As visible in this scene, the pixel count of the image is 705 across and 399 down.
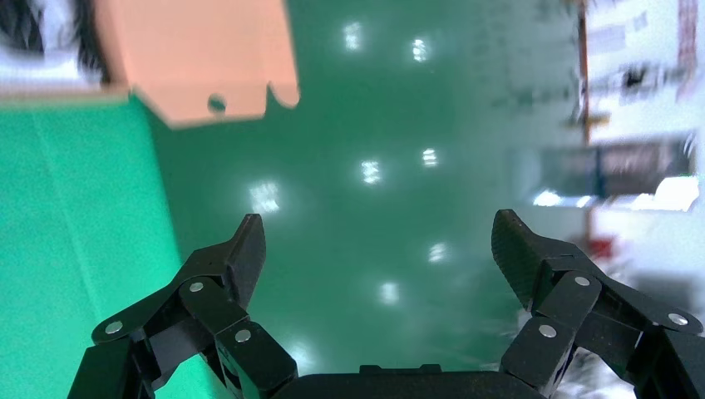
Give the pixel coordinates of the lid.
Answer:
[199,58]

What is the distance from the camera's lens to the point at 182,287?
10.0 centimetres

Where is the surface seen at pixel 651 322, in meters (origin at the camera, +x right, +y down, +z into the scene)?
(0.071, 0.029, 0.086)

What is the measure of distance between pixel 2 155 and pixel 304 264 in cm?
34.8

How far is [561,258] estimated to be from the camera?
0.112 meters

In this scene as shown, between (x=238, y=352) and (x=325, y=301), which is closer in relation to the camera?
(x=238, y=352)

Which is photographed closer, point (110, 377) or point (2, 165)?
point (110, 377)

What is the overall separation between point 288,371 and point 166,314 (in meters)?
0.043

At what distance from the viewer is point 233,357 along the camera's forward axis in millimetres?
76

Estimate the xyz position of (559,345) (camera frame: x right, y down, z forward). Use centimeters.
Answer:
(4.3, 3.0, 7.6)

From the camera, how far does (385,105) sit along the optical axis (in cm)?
58.7

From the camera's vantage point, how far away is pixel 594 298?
91mm

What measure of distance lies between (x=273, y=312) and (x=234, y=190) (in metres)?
0.177

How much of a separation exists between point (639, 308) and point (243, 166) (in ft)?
1.478

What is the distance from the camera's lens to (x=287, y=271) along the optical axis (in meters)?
0.517

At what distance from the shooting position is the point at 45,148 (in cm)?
35.6

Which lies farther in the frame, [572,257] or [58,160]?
[58,160]

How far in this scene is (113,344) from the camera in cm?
8.1
